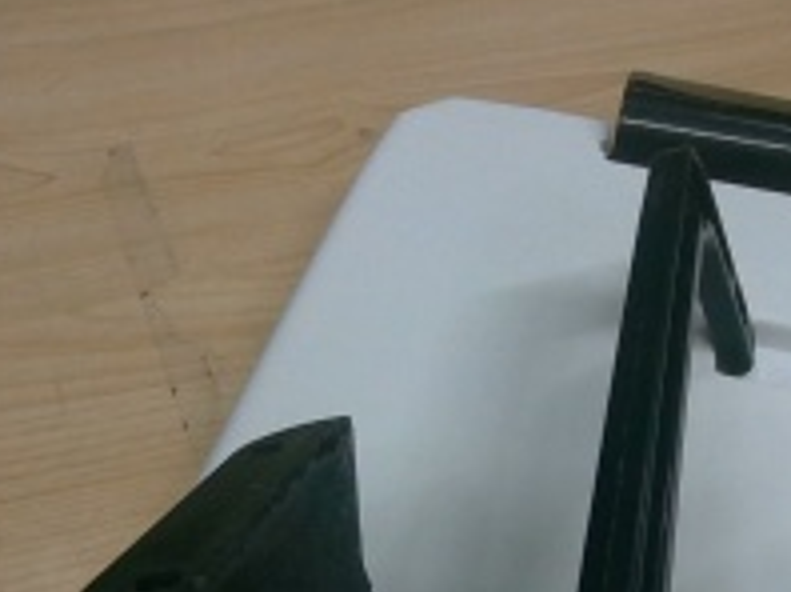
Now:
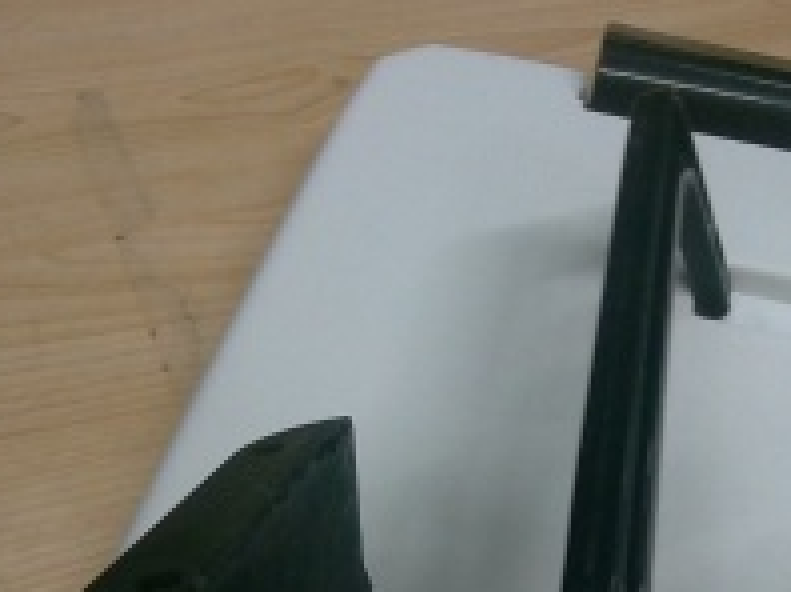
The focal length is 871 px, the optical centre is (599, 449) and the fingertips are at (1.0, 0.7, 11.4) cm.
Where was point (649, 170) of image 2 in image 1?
[666, 220]
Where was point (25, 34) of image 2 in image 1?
[62, 92]
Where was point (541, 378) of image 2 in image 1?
[555, 443]
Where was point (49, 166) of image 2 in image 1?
[79, 222]
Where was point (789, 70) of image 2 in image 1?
out of view
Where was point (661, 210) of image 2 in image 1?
[678, 260]
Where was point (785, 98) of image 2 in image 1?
out of view
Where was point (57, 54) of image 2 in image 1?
[92, 111]
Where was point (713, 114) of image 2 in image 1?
[734, 162]
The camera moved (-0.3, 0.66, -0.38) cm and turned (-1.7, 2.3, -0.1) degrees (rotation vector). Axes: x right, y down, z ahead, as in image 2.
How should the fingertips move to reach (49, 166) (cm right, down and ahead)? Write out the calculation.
Match in image 1: (79, 222)
Lens distortion: small
Corrected for the turn = (79, 222) rotated by (1.7, -2.3, 0.1) degrees = (26, 187)
Disparity in x = 26 - 49 = -23 px
Pixels from centre = 26 - 599 = -573 px
Depth = (focal length * move right - pixels from centre * move ahead) / disparity = (871 * (-0.3) - (-573) * (-0.38)) / (-23) = (-261.3 - 217.74) / (-23) = -479.04 / (-23) = 20.8 cm
Right of the camera ~ -13.3 cm
Down from the camera ~ -6.8 cm
From the fingertips = (right, down, depth) - fingertips = (-13.3, -6.8, 20.8) - (1.0, 0.7, 11.4) = (-14.3, -7.5, 9.4) cm
Between the fingers? no
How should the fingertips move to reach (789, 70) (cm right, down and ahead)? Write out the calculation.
Match in image 1: out of view, so can't triangulate
Depth by eye ~ 21.2 cm
Right of the camera = (x - centre x) * depth / focal length = (789 - 599) * 21.2 / 871 = 4.6 cm
Down from the camera = (y - centre y) * depth / focal length = (70 - 449) * 21.2 / 871 = -9.2 cm
From the fingertips = (right, down, depth) - fingertips = (4.6, -9.2, 21.2) - (1.0, 0.7, 11.4) = (3.6, -9.9, 9.8) cm
Between the fingers? no
